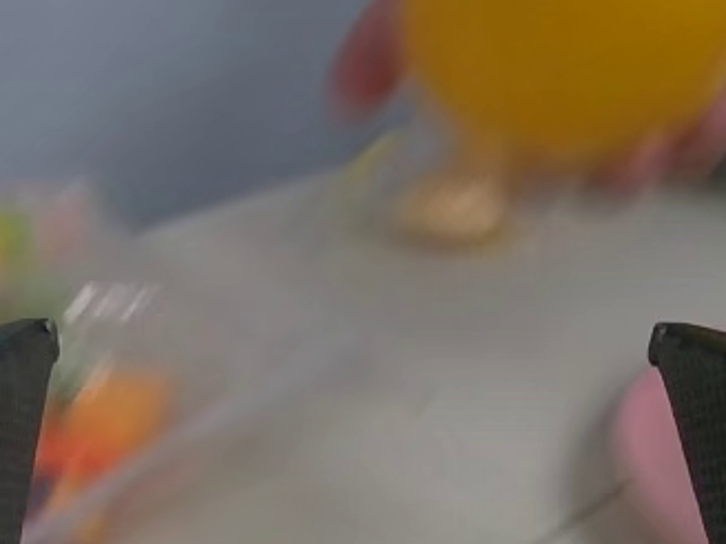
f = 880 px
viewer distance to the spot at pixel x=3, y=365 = 8.3 centimetres
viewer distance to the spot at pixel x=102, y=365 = 35.9 centimetres
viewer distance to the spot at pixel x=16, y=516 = 8.5 centimetres
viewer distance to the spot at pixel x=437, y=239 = 54.2 centimetres
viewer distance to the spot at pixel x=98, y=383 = 34.7 centimetres
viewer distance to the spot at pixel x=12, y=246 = 38.5 centimetres
